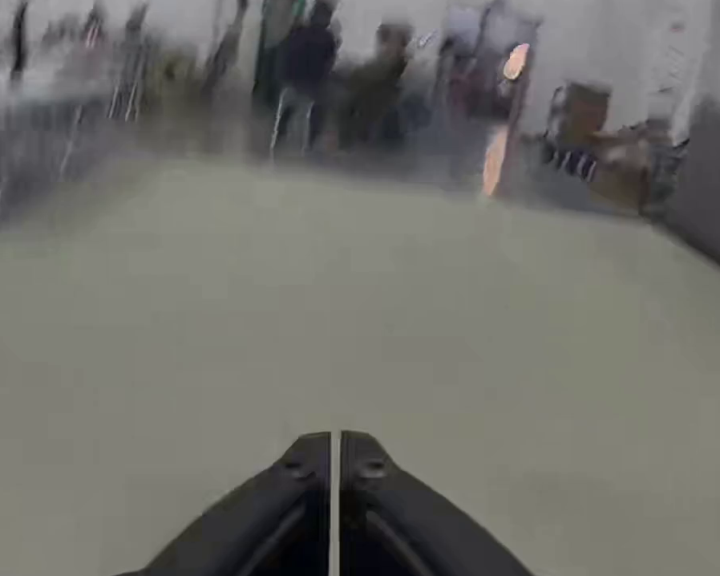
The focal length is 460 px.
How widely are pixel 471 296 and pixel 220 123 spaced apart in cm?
451.6

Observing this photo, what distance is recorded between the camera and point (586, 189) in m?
4.78

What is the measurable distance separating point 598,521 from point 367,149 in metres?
4.43

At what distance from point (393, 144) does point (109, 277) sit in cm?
442.9

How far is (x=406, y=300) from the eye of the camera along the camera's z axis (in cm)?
78.7

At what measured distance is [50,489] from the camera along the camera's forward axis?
1.117 feet

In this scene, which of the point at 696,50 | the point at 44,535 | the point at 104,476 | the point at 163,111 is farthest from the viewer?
the point at 696,50

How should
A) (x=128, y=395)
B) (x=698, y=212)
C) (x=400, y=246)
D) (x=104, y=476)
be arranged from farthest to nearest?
1. (x=698, y=212)
2. (x=400, y=246)
3. (x=128, y=395)
4. (x=104, y=476)

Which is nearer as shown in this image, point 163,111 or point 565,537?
point 565,537

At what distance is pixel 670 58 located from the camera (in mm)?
6017

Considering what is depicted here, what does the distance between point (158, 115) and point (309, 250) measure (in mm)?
4255

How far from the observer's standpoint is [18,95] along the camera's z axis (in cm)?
72.7

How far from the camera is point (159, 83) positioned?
159.89 inches

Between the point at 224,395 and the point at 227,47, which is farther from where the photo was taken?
the point at 227,47

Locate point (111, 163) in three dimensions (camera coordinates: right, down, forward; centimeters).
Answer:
(-74.5, -36.2, 120.0)

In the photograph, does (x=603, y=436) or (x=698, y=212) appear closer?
(x=603, y=436)

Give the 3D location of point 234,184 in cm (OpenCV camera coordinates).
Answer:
(-34.4, -28.2, 119.7)

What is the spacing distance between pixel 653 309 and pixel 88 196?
4.446 feet

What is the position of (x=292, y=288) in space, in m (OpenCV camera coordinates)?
(-0.113, 0.001, 0.759)

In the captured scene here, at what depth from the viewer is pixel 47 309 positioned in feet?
1.86

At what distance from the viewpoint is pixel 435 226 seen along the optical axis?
116.4 centimetres

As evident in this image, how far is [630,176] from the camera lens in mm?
4140

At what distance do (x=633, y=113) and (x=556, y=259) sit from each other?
7892 mm
